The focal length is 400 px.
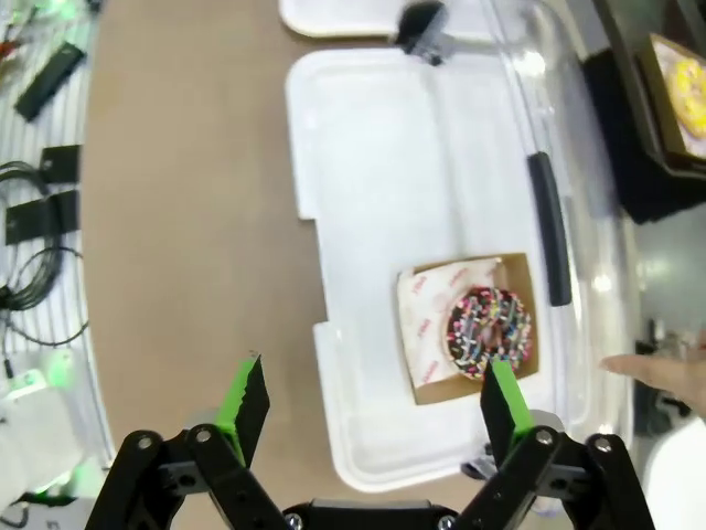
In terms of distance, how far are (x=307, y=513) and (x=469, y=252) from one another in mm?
374

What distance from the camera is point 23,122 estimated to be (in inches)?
18.87

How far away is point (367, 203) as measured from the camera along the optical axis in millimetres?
402

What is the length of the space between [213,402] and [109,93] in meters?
0.37

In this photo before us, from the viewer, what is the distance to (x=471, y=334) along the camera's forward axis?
0.38 m

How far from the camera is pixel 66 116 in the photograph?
1.623 feet

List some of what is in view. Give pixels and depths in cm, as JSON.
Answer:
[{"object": "donut", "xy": [488, 332], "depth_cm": 37.6}]

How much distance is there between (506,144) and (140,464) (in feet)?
1.51

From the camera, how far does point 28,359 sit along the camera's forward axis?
0.46 m

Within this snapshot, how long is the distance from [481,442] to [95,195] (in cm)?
50.0

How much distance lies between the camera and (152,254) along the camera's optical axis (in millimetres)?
373

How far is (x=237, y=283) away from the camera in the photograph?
0.39 m

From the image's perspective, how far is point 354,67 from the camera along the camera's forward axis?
15.62 inches

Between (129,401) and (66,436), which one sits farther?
(66,436)

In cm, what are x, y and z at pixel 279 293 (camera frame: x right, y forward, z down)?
(-7.3, 39.0, 1.9)

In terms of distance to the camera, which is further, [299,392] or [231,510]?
[299,392]

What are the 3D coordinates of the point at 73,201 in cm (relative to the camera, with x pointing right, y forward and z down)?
(-41.3, 48.3, -10.7)

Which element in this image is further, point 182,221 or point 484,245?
point 484,245
